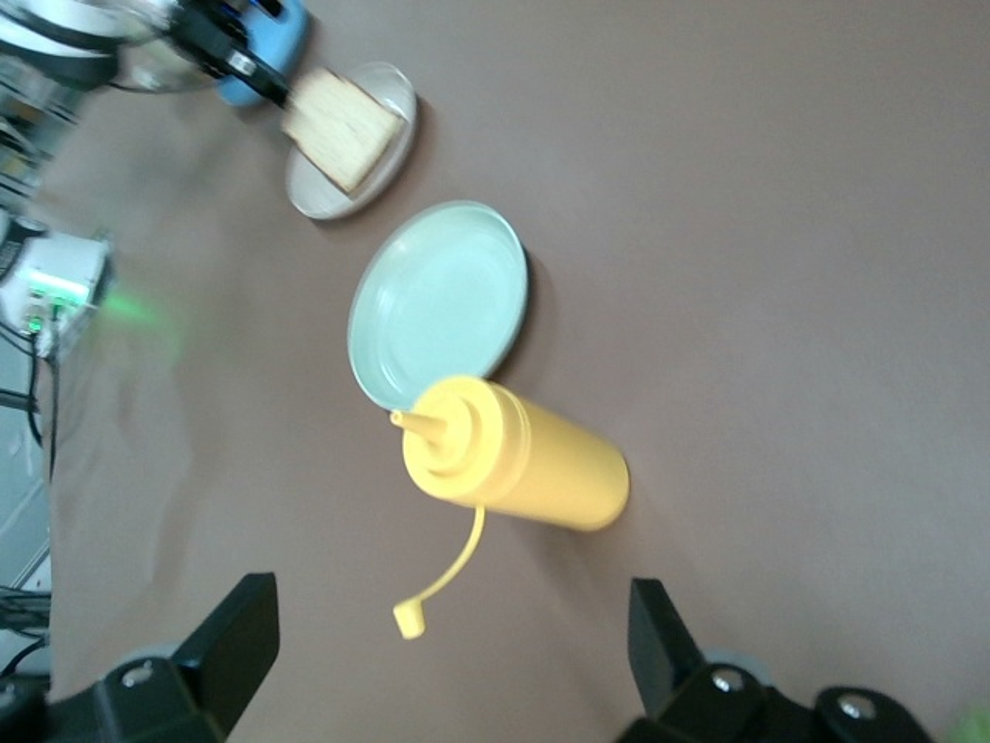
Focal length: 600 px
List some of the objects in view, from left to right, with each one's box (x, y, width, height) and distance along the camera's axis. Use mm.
1. green object: [29, 271, 61, 35]; 1006 mm
2. white bread slice: [283, 68, 119, 125]; 718 mm
3. white plate: [286, 62, 132, 158]; 727 mm
4. light blue plate: [348, 201, 179, 209]; 548 mm
5. yellow squeeze bottle: [391, 376, 239, 263]; 274 mm

